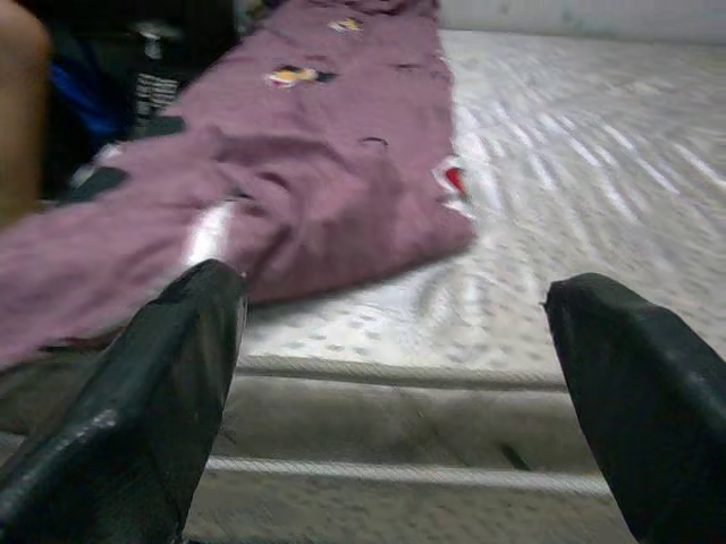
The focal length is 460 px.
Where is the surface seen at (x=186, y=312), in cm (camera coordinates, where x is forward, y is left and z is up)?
(7.4, 2.8, -0.7)

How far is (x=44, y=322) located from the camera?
29.2cm

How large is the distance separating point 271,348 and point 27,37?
85.3 cm

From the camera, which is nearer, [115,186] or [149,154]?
[115,186]

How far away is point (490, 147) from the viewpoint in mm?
652

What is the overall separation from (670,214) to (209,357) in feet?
1.90

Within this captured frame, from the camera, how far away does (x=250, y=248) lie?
30.8cm

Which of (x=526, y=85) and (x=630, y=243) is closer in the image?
(x=630, y=243)

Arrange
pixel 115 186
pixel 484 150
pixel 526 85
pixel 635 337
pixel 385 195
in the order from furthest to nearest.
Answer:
pixel 526 85, pixel 484 150, pixel 115 186, pixel 385 195, pixel 635 337

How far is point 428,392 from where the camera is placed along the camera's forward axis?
0.31 m

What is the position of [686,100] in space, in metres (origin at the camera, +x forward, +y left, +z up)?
(0.890, -0.623, 0.321)

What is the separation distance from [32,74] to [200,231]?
2.623ft

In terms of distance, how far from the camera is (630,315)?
74 mm

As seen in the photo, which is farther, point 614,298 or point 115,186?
point 115,186

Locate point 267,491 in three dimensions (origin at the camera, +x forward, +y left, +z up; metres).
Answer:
(0.346, 0.071, -0.167)

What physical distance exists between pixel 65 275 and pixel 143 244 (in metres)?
0.05

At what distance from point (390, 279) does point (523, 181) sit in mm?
271

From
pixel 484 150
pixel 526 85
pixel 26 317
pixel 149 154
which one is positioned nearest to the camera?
pixel 26 317

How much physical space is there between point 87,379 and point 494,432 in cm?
29.6

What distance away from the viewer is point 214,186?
0.44 meters

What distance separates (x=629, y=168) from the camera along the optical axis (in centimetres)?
61.4

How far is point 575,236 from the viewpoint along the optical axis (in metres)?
0.47

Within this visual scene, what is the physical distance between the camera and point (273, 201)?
33.2 centimetres
